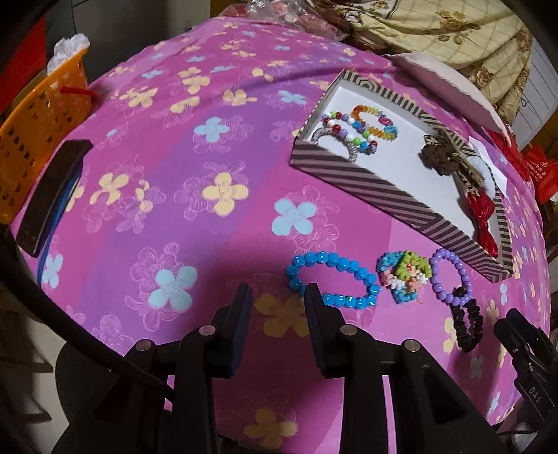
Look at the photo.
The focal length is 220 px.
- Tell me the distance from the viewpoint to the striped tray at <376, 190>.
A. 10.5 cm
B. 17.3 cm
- B. 17.3 cm
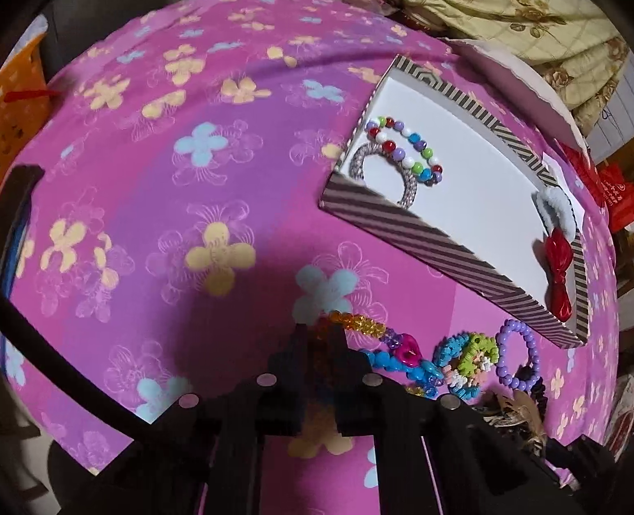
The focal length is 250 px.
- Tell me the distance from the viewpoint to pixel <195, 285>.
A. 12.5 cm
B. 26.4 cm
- A. 12.5 cm
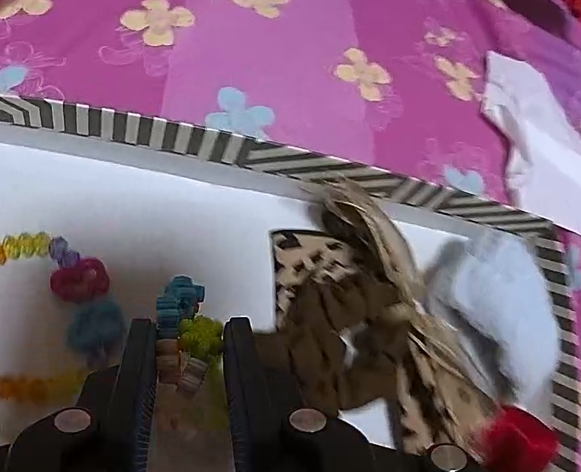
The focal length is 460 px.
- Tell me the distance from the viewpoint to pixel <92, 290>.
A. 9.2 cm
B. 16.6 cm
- B. 16.6 cm
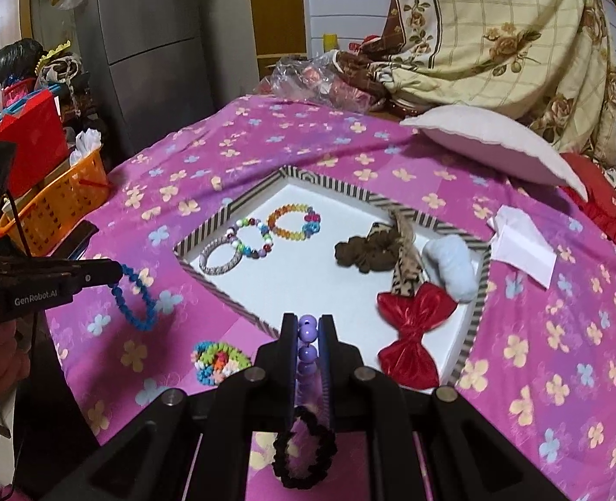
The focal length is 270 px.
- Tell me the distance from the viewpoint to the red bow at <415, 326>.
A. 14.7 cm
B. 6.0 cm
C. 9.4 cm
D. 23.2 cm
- D. 23.2 cm
